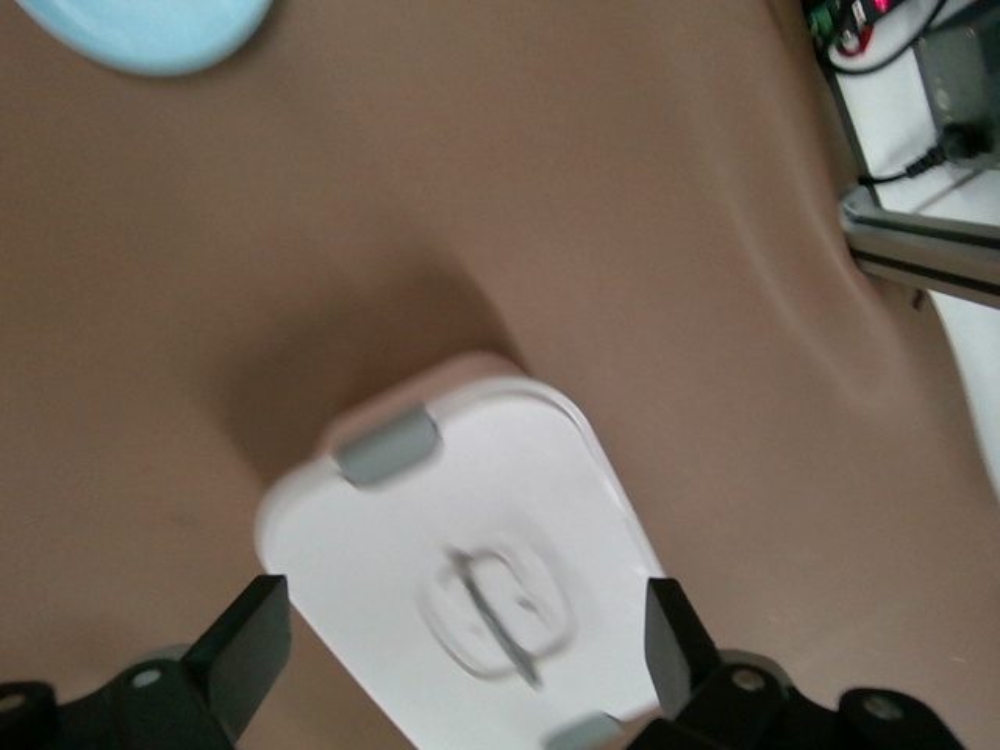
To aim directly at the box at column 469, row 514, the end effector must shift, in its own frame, down.
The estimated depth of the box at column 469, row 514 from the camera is 412 millimetres.
